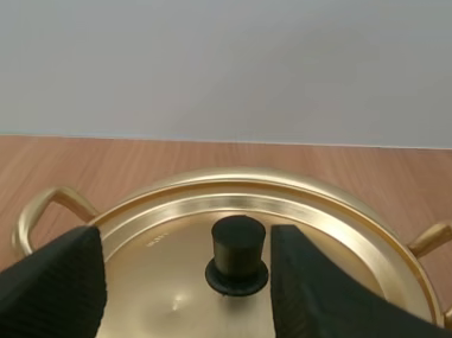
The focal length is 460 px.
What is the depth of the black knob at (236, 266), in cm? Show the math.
True span ≈ 3.4 cm
Endpoints: (236, 215), (236, 295)
Apparent span = 295 - 215 = 80 px
Depth = focal length * true span / apparent span = 460 * 3.4 / 80 = 19.6 cm
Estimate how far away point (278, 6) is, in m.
0.378
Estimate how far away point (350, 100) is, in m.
0.419
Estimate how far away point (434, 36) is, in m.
0.387
